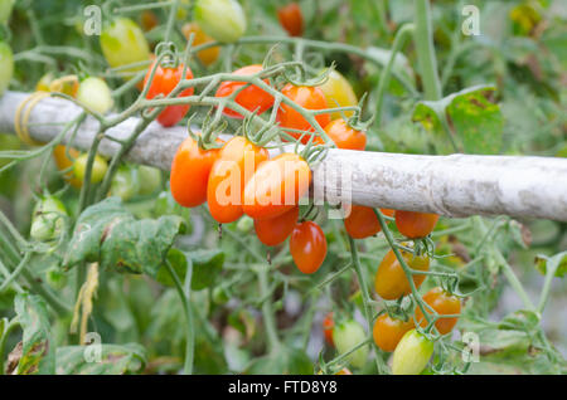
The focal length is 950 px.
gripper aperture needed for the unripe green tomato at [125, 44] in metres? Just the number. 0.028
Can you tell how far the ripening tomato at [232, 177] is from the camera in metres? Just the number. 0.417
Edge to edge, how wide is the tomato leaf at [121, 239] in metres? Just the number. 0.037
Whats the length of the ripening tomato at [232, 177]
Report lengths in metres. Just the number. 0.038
